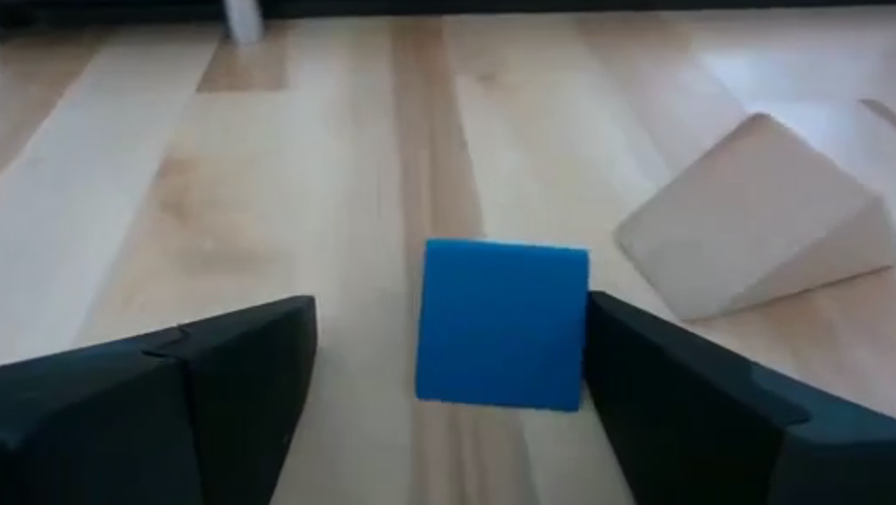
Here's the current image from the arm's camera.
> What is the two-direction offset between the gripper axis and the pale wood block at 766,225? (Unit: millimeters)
67 millimetres to the right and 16 millimetres up
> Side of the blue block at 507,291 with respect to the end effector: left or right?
Right
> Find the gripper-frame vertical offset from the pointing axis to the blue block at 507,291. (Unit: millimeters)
6 millimetres up
